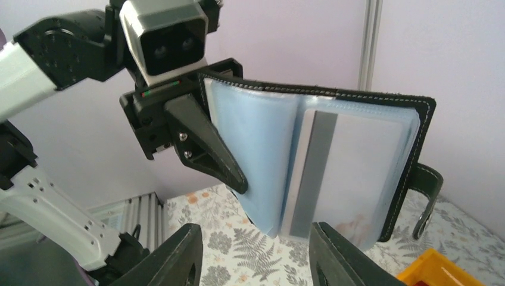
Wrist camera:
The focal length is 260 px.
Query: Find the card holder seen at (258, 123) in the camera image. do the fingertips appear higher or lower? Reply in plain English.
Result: The fingertips are lower in the camera image.
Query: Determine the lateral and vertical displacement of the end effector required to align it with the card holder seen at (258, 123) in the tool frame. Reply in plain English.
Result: The lateral and vertical move bringing the gripper in line with the card holder seen at (258, 123) is 0.1 centimeters to the left and 2.4 centimeters up.
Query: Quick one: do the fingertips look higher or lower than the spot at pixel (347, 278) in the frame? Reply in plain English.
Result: The fingertips are higher in the frame.
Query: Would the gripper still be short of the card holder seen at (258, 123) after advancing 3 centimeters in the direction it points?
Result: Yep.
